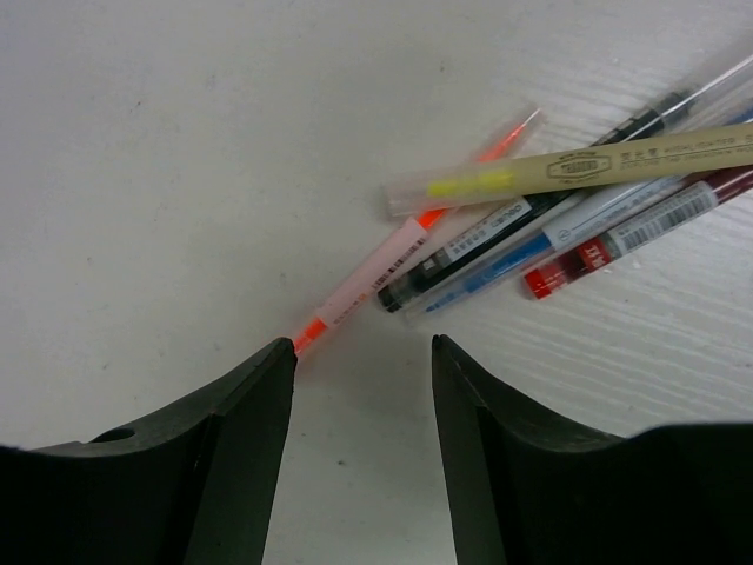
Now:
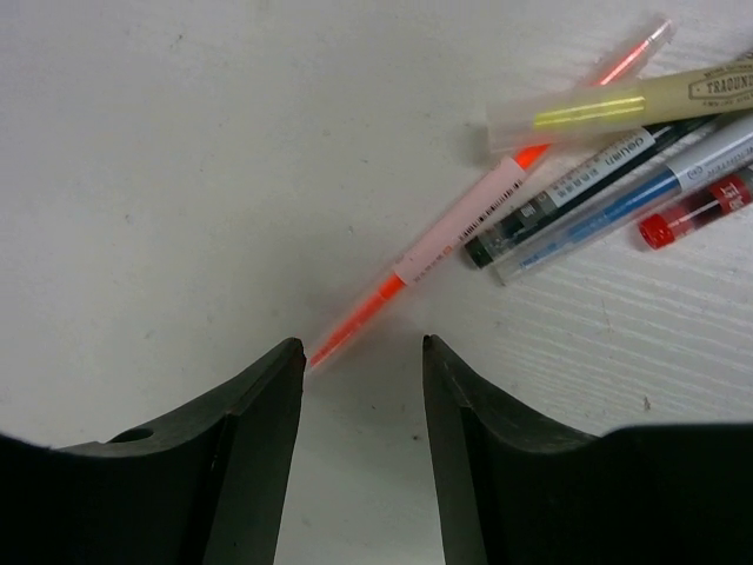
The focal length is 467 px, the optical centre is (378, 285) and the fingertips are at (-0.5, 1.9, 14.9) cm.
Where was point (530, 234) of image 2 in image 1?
[433, 284]
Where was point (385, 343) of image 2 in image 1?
[312, 378]
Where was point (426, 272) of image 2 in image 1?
[344, 316]
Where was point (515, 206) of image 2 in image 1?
[420, 259]
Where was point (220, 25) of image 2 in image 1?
[173, 95]
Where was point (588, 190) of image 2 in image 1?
[478, 248]
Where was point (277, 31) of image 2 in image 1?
[222, 102]
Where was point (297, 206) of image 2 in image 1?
[237, 254]
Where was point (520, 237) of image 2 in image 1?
[424, 286]
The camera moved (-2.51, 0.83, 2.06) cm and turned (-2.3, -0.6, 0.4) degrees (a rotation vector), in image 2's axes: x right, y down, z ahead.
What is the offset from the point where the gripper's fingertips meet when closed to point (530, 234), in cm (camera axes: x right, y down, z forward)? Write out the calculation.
Match in image 1: (433, 284)
Lens distortion: small
With the camera's turn undone = (433, 284) rotated by (2.3, 0.6, -0.4) degrees = (438, 265)
Parallax in x = 438 - 530 = -92 px
Pixels from centre = 438 - 378 = 60 px
Depth = (focal length * move right - pixels from centre * move ahead) / parallax = (467 * (-2.51) - 60 * 2.06) / (-92) = (-1172.17 - 123.6) / (-92) = -1295.77 / (-92) = 14.1 cm
Right of the camera = (x - centre x) * depth / focal length = (530 - 378) * 14.1 / 467 = 4.6 cm
Down from the camera = (y - centre y) * depth / focal length = (234 - 285) * 14.1 / 467 = -1.5 cm
Offset = (right, down, depth) - fingertips = (4.6, -1.5, 14.1) - (-0.5, 1.9, 14.9) = (5.1, -3.4, -0.8) cm
Would closing now pinch that exact spot? no
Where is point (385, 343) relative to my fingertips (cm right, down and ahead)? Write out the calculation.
Match in image 1: (312, 378)
Lens distortion: small
With the camera's turn undone = (312, 378) rotated by (2.3, 0.6, -0.4) degrees = (318, 359)
Parallax in x = 318 - 385 = -67 px
Pixels from centre = 318 - 378 = -60 px
Depth = (focal length * move right - pixels from centre * move ahead) / parallax = (467 * (-2.51) - (-60) * 2.06) / (-67) = (-1172.17 - (-123.6)) / (-67) = -1048.57 / (-67) = 15.7 cm
Right of the camera = (x - centre x) * depth / focal length = (385 - 378) * 15.7 / 467 = 0.2 cm
Down from the camera = (y - centre y) * depth / focal length = (343 - 285) * 15.7 / 467 = 1.9 cm
Offset = (right, down, depth) - fingertips = (0.2, 1.9, 15.7) - (-0.5, 1.9, 14.9) = (0.7, 0.0, 0.8) cm
Would closing now pinch that exact spot? yes
